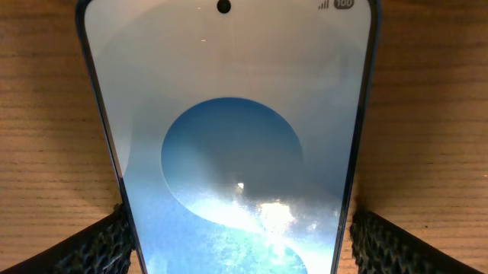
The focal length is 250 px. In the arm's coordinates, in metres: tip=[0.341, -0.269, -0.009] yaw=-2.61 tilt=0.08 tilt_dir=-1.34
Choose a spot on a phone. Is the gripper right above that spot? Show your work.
Phone: at (231, 78)
Where the gripper would land: (243, 225)
Gap right in the picture ≈ -0.004 m
Gap up in the picture ≈ 0.057 m
Picture right, in the arm's axes = (cos(yaw), sin(yaw)) = (cos(-2.61), sin(-2.61)) = (-0.862, -0.507)
Picture up, in the arm's axes = (-sin(yaw), cos(yaw)) = (0.507, -0.862)
Move = gap right · picture right + gap up · picture up = -0.004 · (-0.862, -0.507) + 0.057 · (0.507, -0.862) = (0.032, -0.047) m
New position = tip + move = (0.341, -0.269) + (0.032, -0.047) = (0.373, -0.316) m
Length of the move = √(0.032² + (-0.047)²) = 0.057 m
Lined up (within 0.02 m)? 0.057 ≥ 0.02, so no
